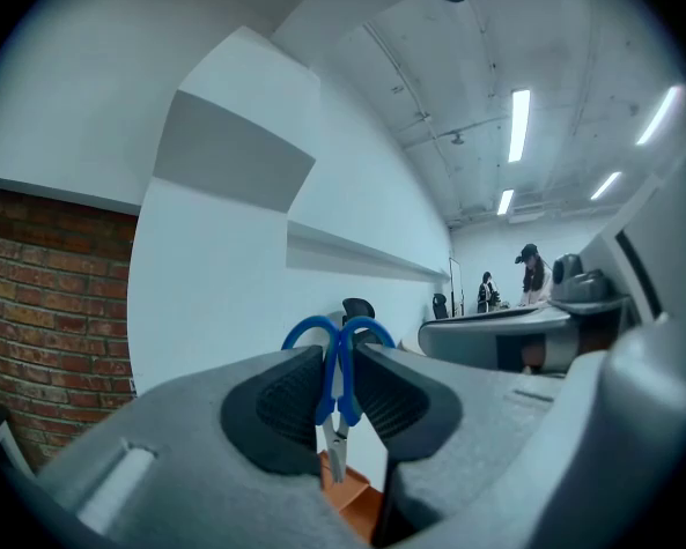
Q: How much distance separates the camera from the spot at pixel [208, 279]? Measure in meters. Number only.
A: 0.372
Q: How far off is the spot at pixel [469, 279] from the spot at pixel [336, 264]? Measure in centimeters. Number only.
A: 441.7
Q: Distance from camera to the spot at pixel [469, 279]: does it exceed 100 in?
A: Yes.
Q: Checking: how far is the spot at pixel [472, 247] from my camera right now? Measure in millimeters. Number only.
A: 4007
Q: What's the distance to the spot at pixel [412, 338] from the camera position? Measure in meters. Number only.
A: 1.589
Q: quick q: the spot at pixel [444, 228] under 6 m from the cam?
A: Yes.
